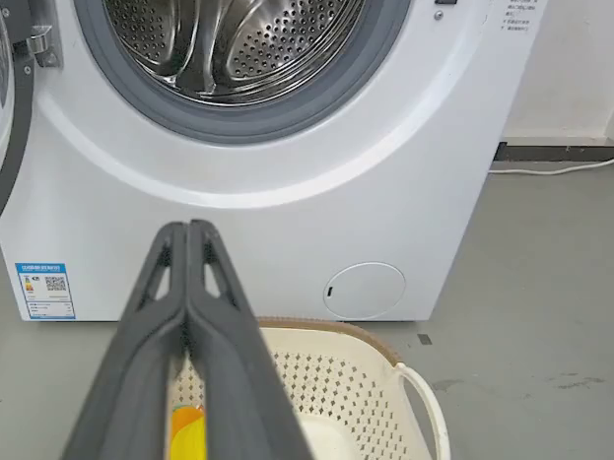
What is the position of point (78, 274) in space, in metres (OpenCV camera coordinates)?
(-0.311, 0.063, 0.611)

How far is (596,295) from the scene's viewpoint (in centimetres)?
93.6

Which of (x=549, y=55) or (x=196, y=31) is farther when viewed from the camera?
(x=549, y=55)

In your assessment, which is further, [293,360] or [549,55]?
[549,55]

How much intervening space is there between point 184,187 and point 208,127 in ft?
0.273

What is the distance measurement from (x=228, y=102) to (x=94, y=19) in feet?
0.572

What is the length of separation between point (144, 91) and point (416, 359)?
0.541 metres

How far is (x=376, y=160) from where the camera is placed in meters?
0.591

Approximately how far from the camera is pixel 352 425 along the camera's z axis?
24.11 inches

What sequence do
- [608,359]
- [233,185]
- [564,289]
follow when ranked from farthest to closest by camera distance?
1. [564,289]
2. [608,359]
3. [233,185]

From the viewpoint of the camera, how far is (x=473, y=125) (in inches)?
22.99

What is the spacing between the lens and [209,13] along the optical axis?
806 mm

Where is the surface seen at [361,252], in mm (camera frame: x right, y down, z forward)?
(67, 30, 672)

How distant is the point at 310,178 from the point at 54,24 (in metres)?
0.340

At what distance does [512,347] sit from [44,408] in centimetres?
68.3

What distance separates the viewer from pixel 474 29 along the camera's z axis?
1.727 feet

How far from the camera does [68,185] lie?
52.9cm

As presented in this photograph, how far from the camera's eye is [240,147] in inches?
22.31

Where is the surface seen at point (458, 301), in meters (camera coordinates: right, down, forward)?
(0.243, 0.118, 0.873)

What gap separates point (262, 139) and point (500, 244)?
24.89 inches

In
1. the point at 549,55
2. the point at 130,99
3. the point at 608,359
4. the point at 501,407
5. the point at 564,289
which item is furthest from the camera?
the point at 549,55

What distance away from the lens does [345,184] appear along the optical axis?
60.1 centimetres
